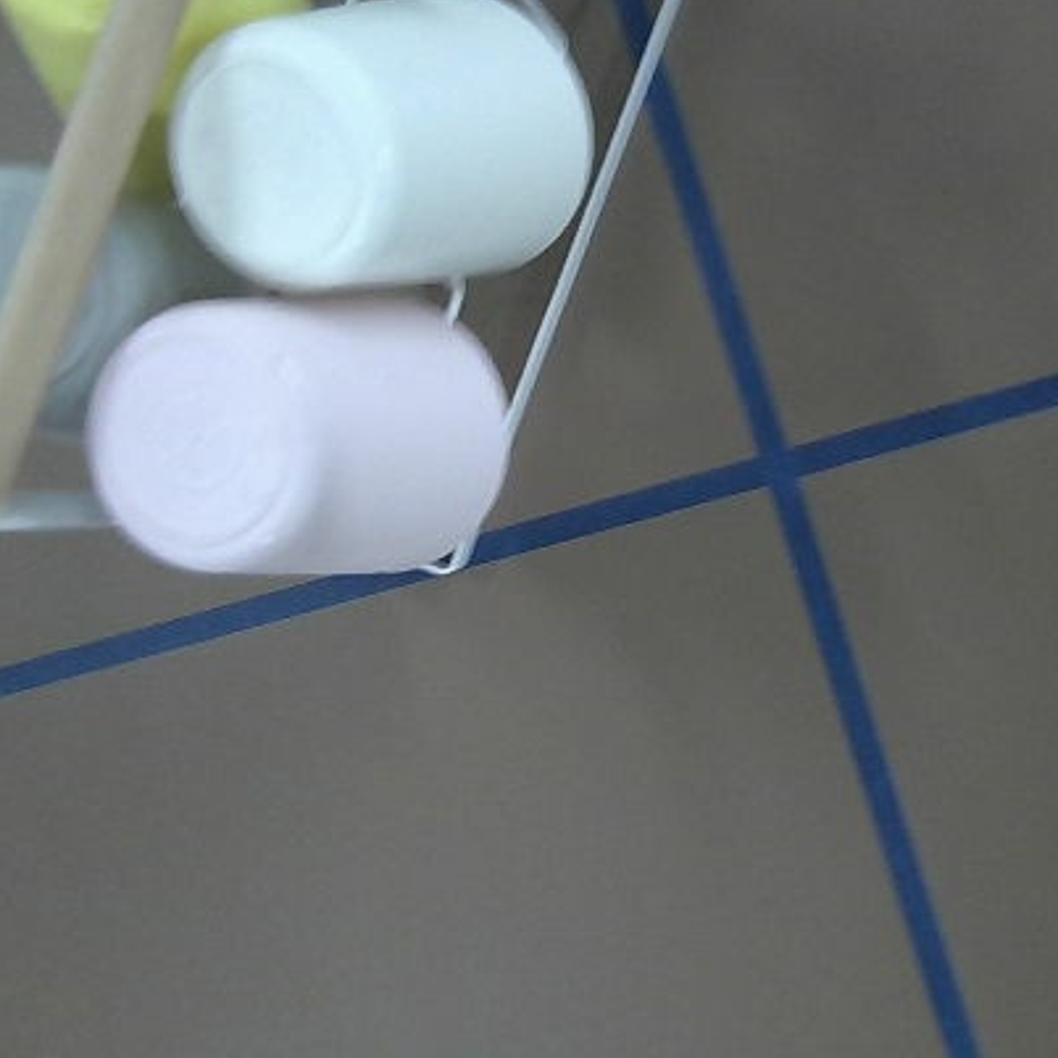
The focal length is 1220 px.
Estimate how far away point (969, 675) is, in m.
0.368
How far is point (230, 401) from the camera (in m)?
0.227
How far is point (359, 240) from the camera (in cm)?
22.9
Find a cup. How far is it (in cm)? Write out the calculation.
Location: (272, 438)
Edge pixels: (88, 435), (506, 435)
Size in the image = 506 - 88 = 418 px
Actual size ~ 8.2 cm
Depth = focal length * actual size / size in the image = 1220 * 8.2 / 418 = 23.9 cm
